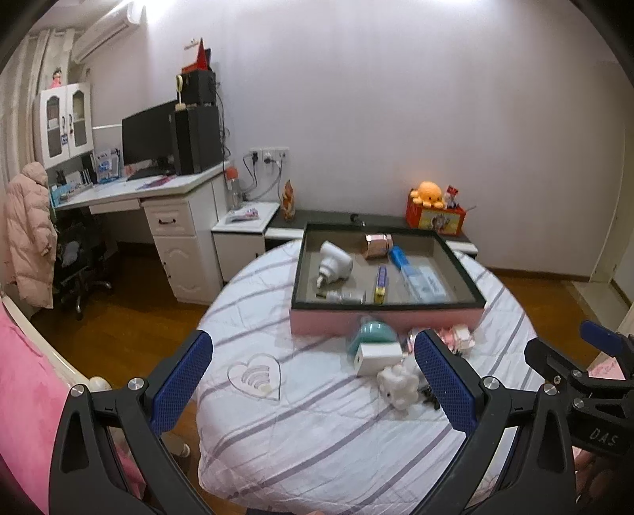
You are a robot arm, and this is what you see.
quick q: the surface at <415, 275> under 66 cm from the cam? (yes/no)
Yes
